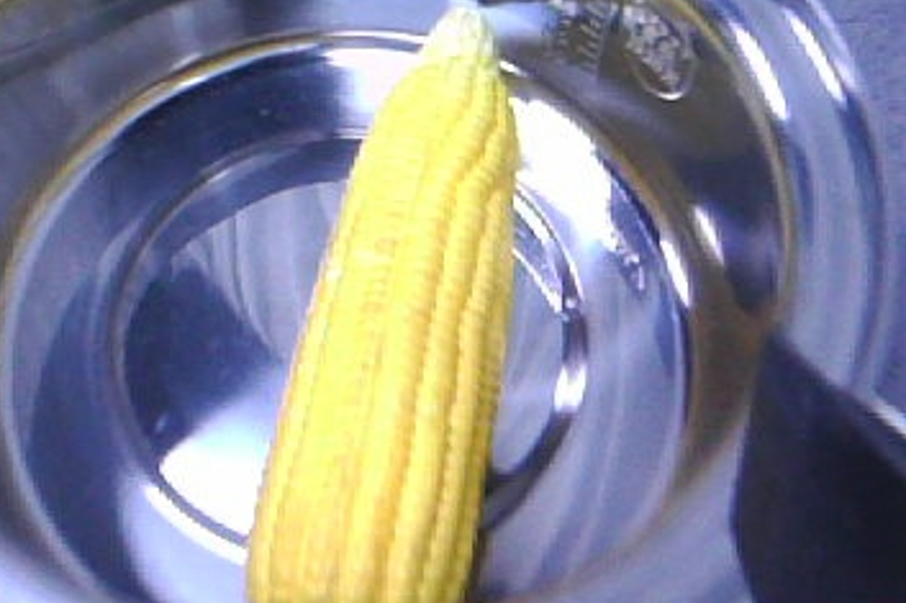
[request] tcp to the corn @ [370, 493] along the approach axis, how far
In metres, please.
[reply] ~0.102 m
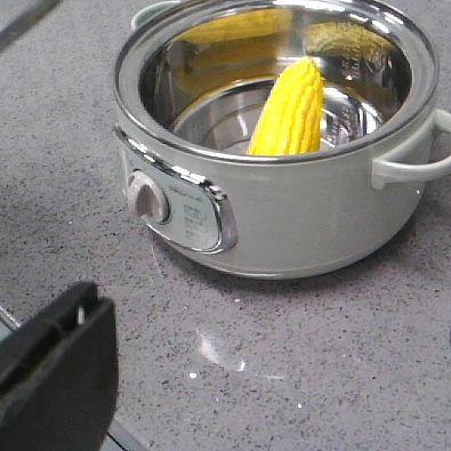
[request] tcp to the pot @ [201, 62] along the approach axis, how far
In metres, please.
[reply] ~0.396 m
